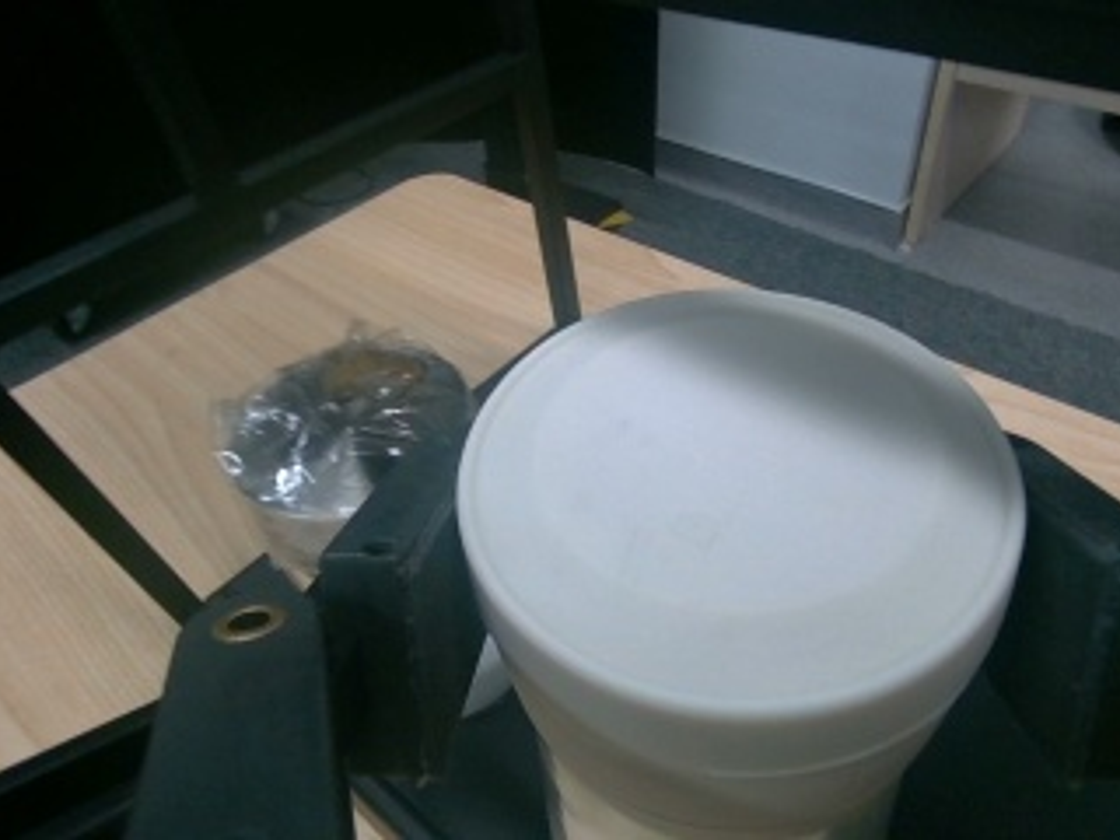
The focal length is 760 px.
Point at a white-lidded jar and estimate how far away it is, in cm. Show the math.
Position in the image: (740, 484)
Edge pixels: (470, 563), (1016, 563)
Size in the image = 1016 - 470 = 546 px
Actual size: about 4.9 cm
Distance from the camera = focal length * actual size / size in the image = 760 * 4.9 / 546 = 6.8 cm
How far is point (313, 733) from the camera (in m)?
0.055
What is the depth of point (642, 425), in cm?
8.0
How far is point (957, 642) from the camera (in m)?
0.063
